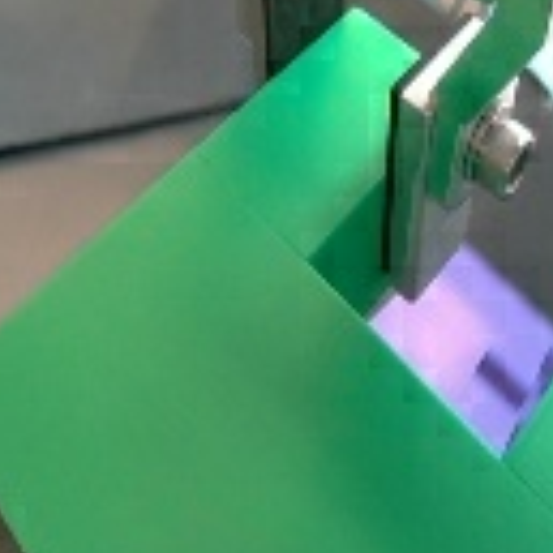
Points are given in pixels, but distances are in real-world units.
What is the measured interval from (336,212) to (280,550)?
0.154 feet

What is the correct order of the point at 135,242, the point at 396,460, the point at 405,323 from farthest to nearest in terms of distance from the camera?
the point at 405,323, the point at 135,242, the point at 396,460

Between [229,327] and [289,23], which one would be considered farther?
[289,23]

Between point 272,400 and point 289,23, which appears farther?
point 289,23

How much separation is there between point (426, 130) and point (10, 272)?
0.319 metres

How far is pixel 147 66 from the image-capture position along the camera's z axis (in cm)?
55.6

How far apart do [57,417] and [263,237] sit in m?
0.040

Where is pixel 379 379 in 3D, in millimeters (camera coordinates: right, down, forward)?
(16, 12, 103)

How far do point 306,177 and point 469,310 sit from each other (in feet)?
1.229

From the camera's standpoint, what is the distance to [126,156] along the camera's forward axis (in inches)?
20.22

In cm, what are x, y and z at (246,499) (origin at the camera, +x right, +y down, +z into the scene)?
(-0.4, 2.4, 9.6)

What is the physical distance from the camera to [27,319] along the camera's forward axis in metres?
0.114

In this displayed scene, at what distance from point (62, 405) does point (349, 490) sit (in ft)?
0.151

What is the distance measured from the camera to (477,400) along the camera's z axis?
0.399 meters

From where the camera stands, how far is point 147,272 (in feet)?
0.379

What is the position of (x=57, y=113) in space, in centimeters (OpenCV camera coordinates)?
(-14.9, -8.3, 47.6)

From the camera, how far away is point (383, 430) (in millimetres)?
99

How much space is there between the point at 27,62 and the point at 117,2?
0.101 meters

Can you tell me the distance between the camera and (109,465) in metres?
0.101

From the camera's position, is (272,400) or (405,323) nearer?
(272,400)

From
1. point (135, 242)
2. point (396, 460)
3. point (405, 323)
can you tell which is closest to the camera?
point (396, 460)

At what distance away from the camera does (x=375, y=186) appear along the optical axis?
0.122 metres

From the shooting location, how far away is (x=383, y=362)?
104mm
